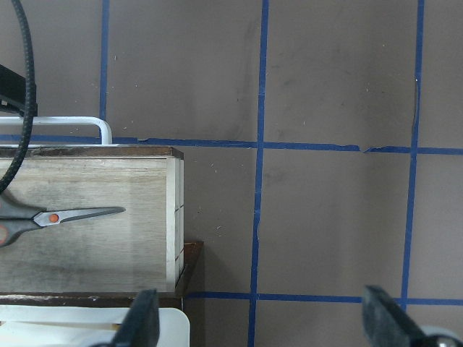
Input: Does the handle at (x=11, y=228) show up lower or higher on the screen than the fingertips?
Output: Higher
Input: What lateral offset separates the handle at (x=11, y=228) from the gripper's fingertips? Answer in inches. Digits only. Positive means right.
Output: -10.4
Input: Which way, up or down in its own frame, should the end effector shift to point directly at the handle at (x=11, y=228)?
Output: down
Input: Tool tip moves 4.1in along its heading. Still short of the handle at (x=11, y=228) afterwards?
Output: Yes
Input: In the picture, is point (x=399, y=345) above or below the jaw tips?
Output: Below
